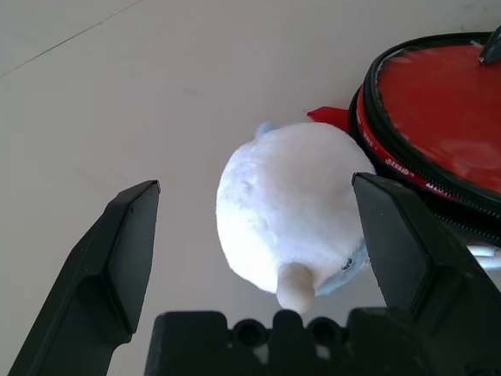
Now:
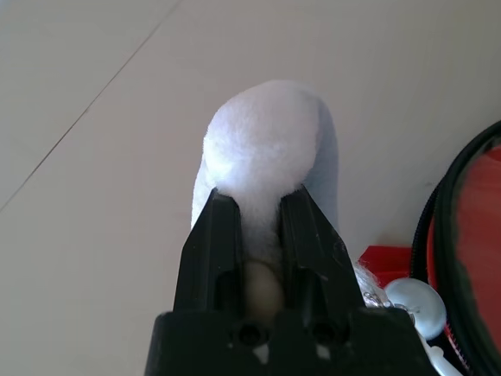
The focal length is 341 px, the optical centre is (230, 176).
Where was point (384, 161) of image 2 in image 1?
[345, 73]
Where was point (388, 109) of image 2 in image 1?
[352, 50]
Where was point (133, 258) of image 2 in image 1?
[143, 106]
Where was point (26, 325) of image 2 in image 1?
[32, 139]
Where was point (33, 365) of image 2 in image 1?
[37, 162]
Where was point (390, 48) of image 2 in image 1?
[359, 22]
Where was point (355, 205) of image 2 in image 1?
[322, 92]
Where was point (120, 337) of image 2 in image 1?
[125, 148]
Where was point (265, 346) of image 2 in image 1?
on the gripper
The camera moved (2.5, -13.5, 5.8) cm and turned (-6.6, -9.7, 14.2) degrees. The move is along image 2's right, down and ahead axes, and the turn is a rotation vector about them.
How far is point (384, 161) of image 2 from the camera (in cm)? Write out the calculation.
Same point in image 1: (345, 73)
Lens distortion: small
With the camera's turn undone = (345, 73) rotated by (6.6, 9.7, -14.2) degrees = (382, -17)
Shift in y = -17 − 161 = -178 px
Pixels from centre = -17 − 176 = -193 px
Depth = (focal length × move down − pixels from centre × move ahead) ÷ shift = (341 × (-13.5) − (-193) × 5.8) ÷ (-178) = (-4603.5 − (-1119.4)) ÷ (-178) = -3484.1 ÷ (-178) = 19.6 cm
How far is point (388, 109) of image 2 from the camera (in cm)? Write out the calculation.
Same point in image 1: (352, 50)
Lens distortion: small
With the camera's turn undone = (352, 50) rotated by (6.6, 9.7, -14.2) degrees = (385, -46)
Shift in y = -46 − 109 = -155 px
Pixels from centre = -46 − 176 = -222 px
Depth = (focal length × move down − pixels from centre × move ahead) ÷ shift = (341 × (-13.5) − (-222) × 5.8) ÷ (-155) = (-4603.5 − (-1287.6)) ÷ (-155) = -3315.9 ÷ (-155) = 21.4 cm
